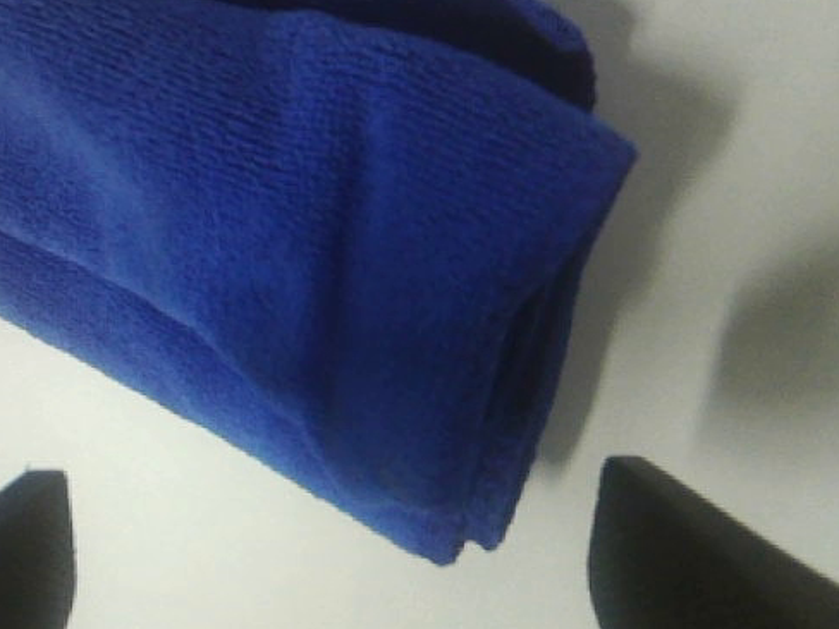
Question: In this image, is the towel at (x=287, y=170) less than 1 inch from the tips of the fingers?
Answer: no

